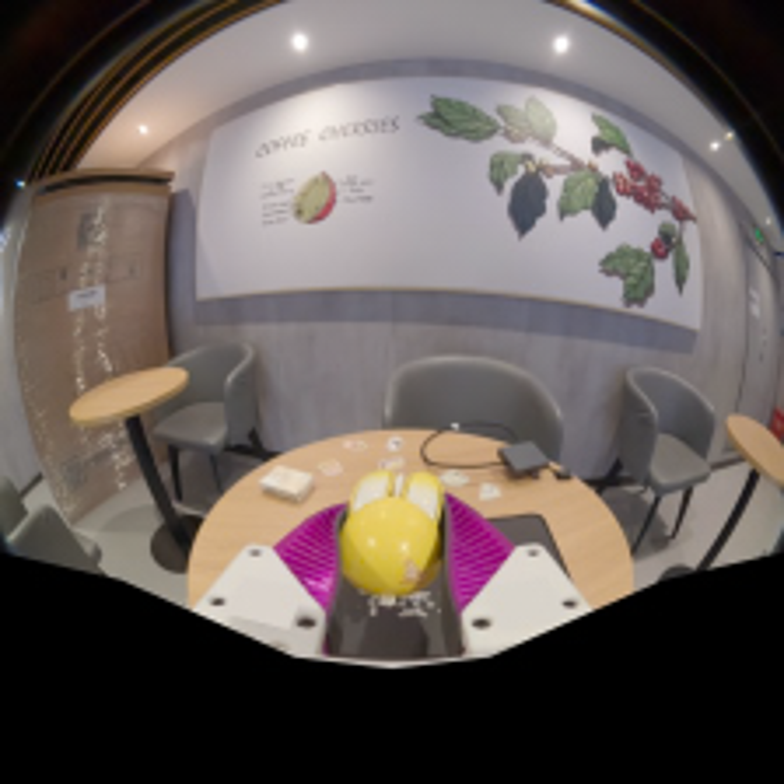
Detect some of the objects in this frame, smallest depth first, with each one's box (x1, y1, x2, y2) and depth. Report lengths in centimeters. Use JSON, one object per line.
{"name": "round wooden table", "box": [189, 430, 634, 609], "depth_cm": 26.9}
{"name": "white small box", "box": [259, 466, 315, 500], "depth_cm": 38.6}
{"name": "white sticker", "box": [480, 483, 500, 500], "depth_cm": 39.9}
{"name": "black power adapter", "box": [497, 441, 550, 480], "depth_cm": 41.9}
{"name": "white sticker", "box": [441, 469, 469, 486], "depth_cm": 43.6}
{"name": "white sticker", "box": [318, 458, 343, 476], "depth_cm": 46.3}
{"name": "gray chair", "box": [382, 354, 564, 462], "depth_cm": 116.9}
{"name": "gray chair", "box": [150, 343, 276, 500], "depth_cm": 151.0}

